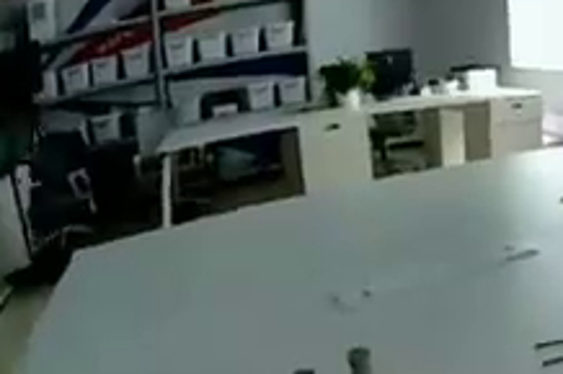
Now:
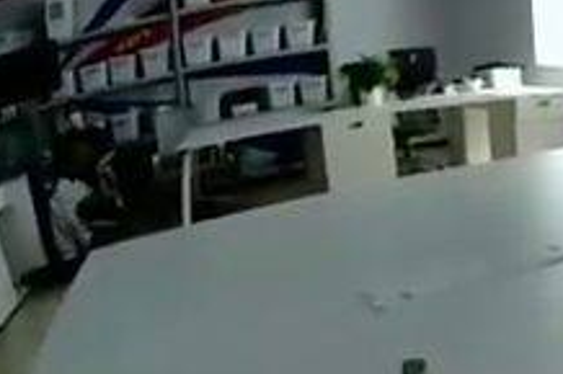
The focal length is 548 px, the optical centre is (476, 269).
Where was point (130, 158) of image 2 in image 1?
[111, 159]
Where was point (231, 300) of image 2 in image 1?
[204, 299]
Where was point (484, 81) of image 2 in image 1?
[459, 82]
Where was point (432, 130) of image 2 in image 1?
[408, 131]
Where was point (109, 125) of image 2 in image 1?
[91, 126]
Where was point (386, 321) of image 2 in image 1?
[347, 318]
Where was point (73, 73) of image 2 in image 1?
[55, 74]
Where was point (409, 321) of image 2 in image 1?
[369, 317]
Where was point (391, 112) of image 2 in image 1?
[367, 113]
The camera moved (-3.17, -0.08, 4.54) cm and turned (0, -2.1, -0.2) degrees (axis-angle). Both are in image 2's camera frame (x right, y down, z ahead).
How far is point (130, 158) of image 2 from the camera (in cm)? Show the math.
Match in image 1: (111, 159)
Lens distortion: too large to triangulate
Depth ≈ 386.0 cm
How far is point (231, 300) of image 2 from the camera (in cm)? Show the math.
Match in image 1: (204, 299)
Lens distortion: too large to triangulate
Depth ≈ 64.8 cm
